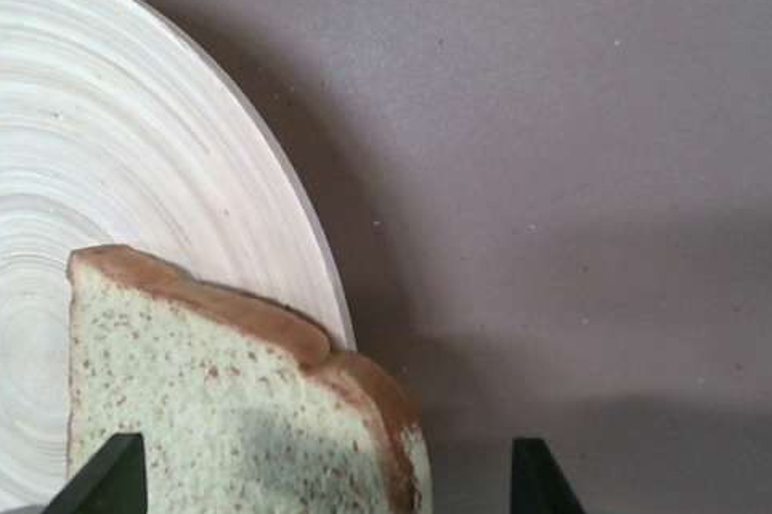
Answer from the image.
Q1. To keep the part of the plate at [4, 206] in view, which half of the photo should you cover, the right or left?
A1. Right.

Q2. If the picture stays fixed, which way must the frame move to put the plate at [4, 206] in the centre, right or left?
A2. Left.

